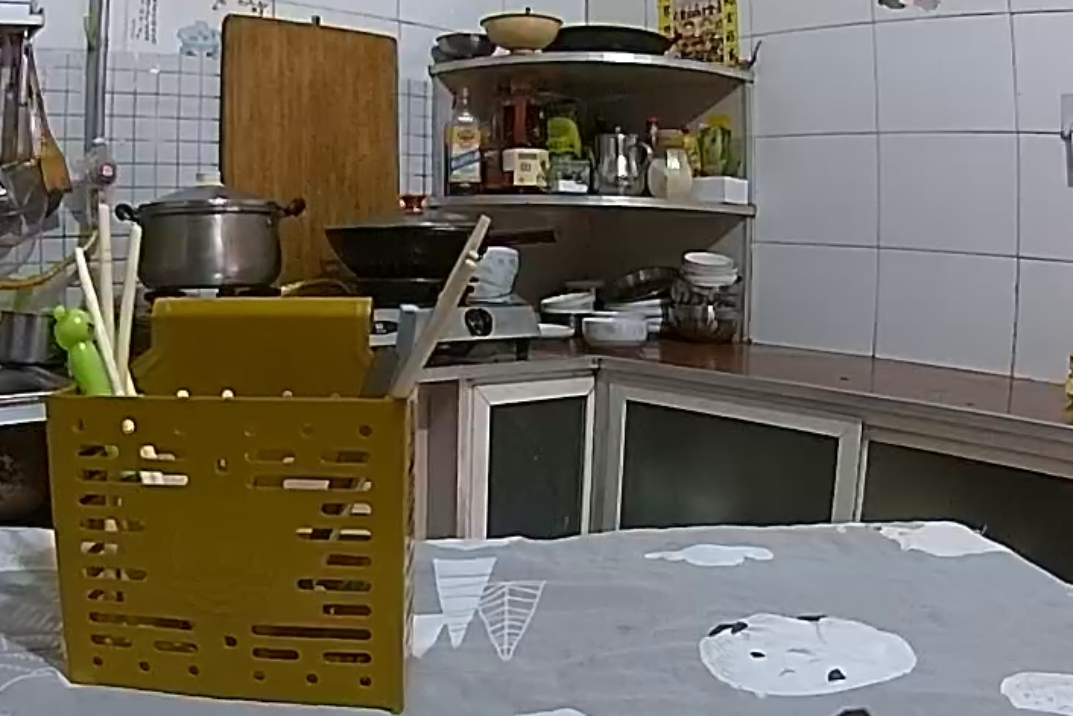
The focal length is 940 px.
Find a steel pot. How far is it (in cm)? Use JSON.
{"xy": [212, 239], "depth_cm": 144.3}
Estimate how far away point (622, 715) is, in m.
0.370
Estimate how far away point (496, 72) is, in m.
2.019
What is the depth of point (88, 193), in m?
1.619
